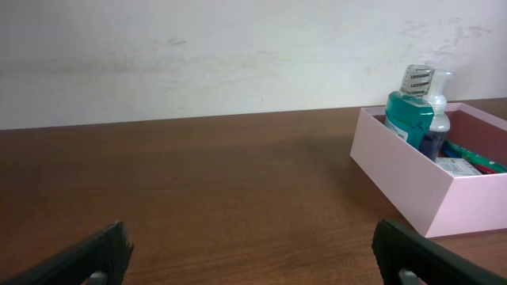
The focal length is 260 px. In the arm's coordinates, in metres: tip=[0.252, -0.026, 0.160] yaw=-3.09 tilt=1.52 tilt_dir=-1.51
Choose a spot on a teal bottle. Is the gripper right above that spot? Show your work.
Teal bottle: at (409, 119)
Spot straight below the gripper: below the picture
Offset right in the picture ≈ 0.201 m
Offset up in the picture ≈ 0.239 m
Picture right, in the arm's axes = (cos(yaw), sin(yaw)) = (cos(-3.09), sin(-3.09)) = (-0.999, -0.052)
Picture up, in the arm's axes = (-sin(yaw), cos(yaw)) = (0.052, -0.999)
Move = offset right * picture right + offset up * picture up = 0.201 * (-0.999, -0.052) + 0.239 * (0.052, -0.999) = (-0.188, -0.249) m
New position = tip + move = (0.252, -0.026) + (-0.188, -0.249) = (0.064, -0.275) m
Distance to move = sqrt((-0.188)^2 + (-0.249)^2) = 0.312 m
Lined up (within 0.02 m)? 0.312 >= 0.02, so no
